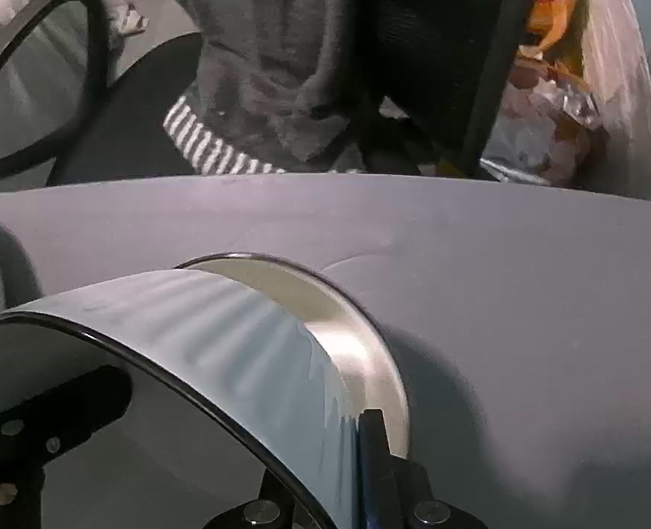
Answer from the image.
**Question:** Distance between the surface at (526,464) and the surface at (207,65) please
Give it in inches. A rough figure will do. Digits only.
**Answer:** 18

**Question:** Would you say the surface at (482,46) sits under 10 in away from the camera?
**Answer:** Yes.

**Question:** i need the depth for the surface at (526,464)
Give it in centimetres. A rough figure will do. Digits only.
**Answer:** 17

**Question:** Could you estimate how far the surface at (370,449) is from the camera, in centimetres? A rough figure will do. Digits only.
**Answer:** 10

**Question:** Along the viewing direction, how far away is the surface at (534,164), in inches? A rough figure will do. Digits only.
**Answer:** 24

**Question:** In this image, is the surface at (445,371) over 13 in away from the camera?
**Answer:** No.

